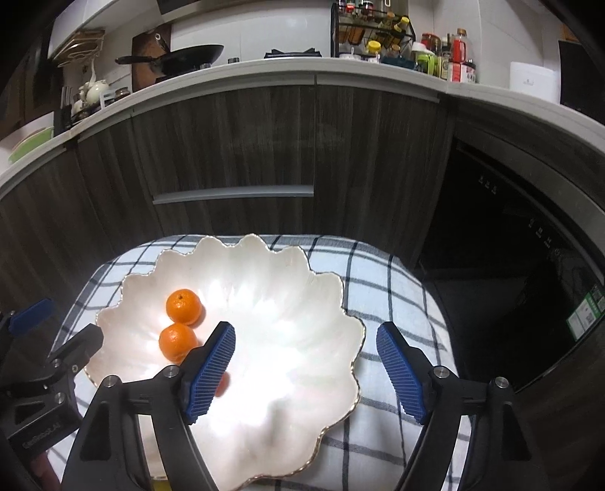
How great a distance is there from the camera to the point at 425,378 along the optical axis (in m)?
0.069

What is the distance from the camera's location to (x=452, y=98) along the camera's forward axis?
1.441ft

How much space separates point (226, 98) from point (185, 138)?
0.178 meters

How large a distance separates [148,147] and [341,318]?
77.5 centimetres

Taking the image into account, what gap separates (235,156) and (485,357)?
0.854 m

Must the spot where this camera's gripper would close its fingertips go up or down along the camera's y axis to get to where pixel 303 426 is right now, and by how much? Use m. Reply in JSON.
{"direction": "down", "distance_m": 0.099}

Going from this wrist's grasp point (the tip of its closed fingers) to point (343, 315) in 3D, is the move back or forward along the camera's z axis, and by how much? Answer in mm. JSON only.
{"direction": "forward", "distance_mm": 81}

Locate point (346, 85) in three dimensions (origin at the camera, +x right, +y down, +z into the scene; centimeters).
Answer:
(10.4, -45.4, 47.5)

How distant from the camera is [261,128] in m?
0.561

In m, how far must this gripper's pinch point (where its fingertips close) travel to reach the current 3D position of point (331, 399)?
0.083

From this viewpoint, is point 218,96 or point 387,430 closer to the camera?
point 387,430

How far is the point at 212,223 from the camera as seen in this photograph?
766 millimetres

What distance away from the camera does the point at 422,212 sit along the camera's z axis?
2.370ft

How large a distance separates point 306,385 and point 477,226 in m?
0.530

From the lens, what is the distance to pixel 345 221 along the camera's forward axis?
0.760 meters

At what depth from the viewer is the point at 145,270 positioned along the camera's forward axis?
0.328 m

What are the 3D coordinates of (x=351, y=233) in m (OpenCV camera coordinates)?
(0.157, -0.092, 0.794)

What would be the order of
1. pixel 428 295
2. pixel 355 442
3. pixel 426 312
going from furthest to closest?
pixel 428 295
pixel 426 312
pixel 355 442

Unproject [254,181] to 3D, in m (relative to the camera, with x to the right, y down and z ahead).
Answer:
(-0.157, -0.241, 0.673)

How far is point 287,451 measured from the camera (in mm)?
132

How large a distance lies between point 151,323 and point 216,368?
0.720 feet

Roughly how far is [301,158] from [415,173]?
1.157 ft

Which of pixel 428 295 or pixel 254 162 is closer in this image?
pixel 428 295

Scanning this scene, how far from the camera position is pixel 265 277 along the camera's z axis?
28.3 cm

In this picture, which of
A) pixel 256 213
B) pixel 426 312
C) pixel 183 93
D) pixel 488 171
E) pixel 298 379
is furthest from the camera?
pixel 256 213

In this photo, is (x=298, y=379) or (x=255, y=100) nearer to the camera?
(x=298, y=379)

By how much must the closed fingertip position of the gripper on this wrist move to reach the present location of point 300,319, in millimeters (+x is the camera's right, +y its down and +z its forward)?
(-8, 29, 122)
